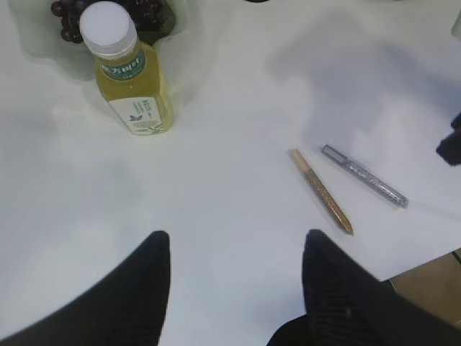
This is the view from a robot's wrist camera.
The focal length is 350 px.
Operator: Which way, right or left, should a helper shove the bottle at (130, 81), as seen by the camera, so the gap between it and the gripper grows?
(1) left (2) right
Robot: 1
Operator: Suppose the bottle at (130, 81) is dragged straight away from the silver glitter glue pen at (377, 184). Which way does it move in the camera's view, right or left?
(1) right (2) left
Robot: 2
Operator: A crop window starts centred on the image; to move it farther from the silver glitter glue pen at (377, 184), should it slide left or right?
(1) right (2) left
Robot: 2
